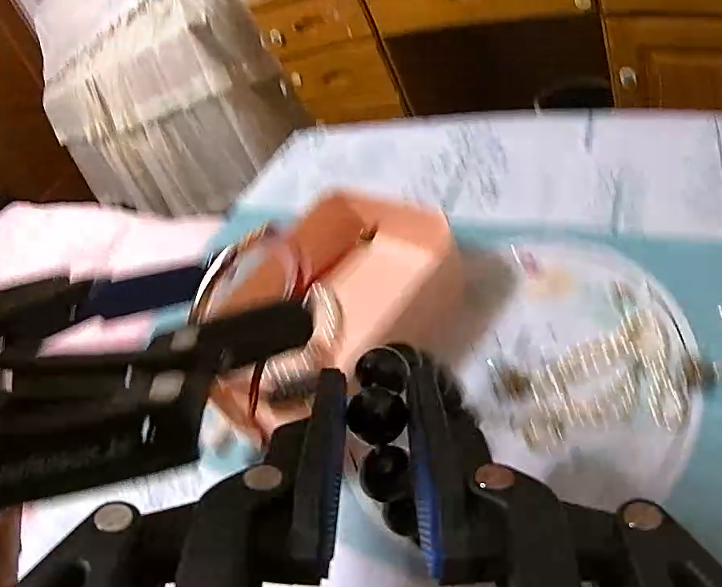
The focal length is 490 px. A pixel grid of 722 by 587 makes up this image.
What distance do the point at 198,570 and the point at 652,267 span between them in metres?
0.284

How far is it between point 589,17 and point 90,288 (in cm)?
92.6

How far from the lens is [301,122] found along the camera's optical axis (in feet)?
4.596

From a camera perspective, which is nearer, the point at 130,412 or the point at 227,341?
the point at 130,412

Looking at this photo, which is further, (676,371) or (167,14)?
(167,14)

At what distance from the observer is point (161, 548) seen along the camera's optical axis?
6.6 centimetres

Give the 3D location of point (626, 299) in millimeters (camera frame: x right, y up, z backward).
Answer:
(152, -6, -253)

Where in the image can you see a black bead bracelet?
[378,412]

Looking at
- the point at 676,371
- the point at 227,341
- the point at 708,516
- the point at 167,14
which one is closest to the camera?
the point at 227,341

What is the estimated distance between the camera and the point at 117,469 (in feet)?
0.306

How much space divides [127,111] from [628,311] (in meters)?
1.728

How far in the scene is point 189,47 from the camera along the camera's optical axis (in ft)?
3.789

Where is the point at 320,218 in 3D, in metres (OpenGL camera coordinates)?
(-0.030, 0.056, -0.364)

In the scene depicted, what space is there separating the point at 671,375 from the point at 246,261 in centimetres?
21.4

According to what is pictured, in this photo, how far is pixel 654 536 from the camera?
0.191 ft

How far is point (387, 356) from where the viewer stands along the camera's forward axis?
131mm

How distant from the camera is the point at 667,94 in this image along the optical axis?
746mm

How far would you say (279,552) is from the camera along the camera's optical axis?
0.222 feet
